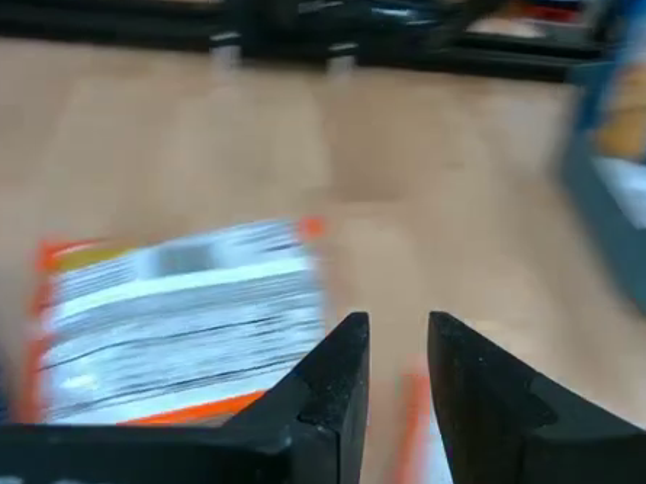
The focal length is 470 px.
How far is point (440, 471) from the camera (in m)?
0.174
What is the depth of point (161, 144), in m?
0.330
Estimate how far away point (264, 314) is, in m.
0.209
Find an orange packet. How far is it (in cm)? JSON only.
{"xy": [180, 323], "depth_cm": 20.0}
